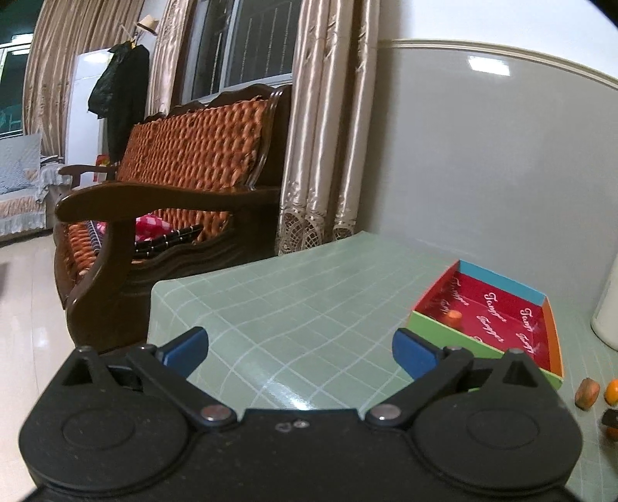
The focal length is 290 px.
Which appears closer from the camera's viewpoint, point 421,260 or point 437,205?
point 421,260

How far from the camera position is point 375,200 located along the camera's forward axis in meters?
0.735

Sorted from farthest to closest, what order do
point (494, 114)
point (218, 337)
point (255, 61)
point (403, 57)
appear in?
point (255, 61), point (403, 57), point (494, 114), point (218, 337)

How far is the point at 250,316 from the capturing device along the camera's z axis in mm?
306

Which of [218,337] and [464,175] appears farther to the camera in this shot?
[464,175]

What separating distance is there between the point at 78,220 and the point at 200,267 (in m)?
0.354

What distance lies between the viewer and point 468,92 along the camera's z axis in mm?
503

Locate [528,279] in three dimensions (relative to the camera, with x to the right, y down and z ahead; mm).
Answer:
(499, 41, 495)

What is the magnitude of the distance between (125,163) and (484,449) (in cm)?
208.9

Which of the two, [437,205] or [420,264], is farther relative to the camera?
[437,205]

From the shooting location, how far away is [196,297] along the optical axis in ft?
1.058

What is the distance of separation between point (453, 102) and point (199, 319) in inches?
26.86

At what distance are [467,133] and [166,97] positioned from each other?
168.9 centimetres

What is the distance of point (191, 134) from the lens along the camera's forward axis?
1021mm

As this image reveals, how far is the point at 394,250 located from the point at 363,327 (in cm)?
34.0

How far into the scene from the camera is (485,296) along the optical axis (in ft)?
1.268

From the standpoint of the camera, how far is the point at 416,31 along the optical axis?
0.546 meters

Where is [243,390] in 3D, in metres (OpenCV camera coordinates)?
(-0.051, 0.110, 0.223)

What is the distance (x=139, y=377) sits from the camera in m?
0.075

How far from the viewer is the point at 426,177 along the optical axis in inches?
24.68

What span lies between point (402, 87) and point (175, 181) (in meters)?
0.879

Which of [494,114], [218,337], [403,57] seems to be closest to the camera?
[218,337]

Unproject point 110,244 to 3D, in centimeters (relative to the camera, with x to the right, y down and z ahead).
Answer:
(-39.9, -3.5, 49.7)
